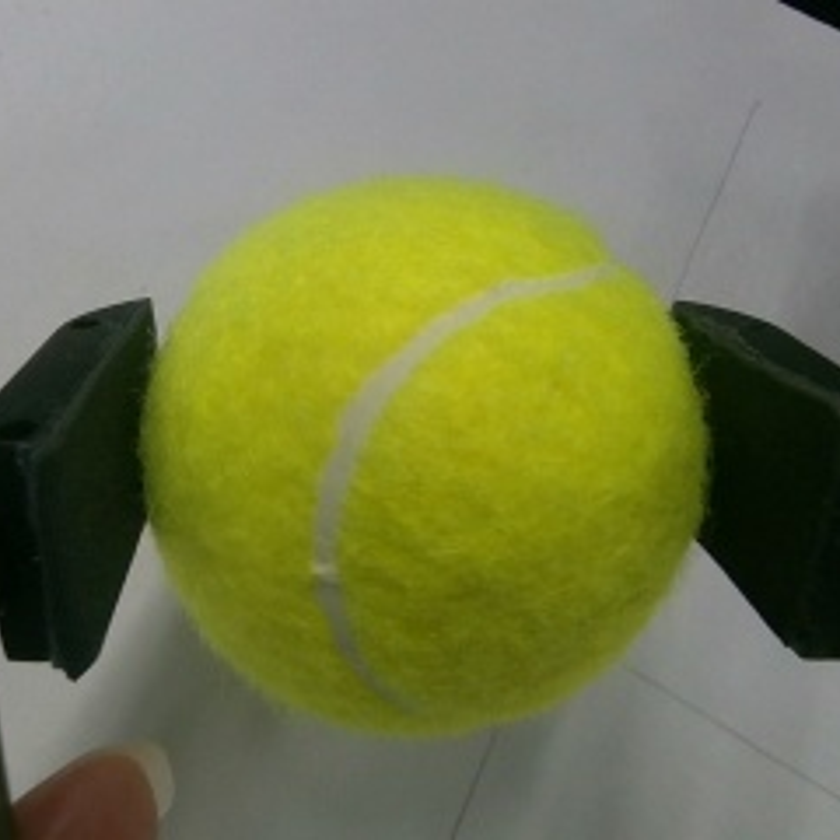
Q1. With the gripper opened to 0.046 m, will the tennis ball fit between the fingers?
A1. No.

